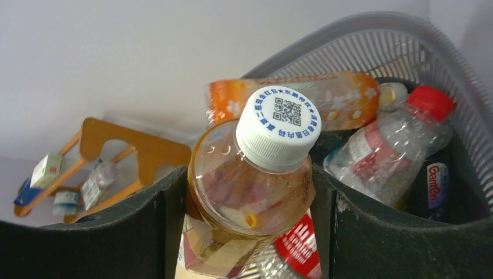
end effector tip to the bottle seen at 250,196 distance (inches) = 1.7
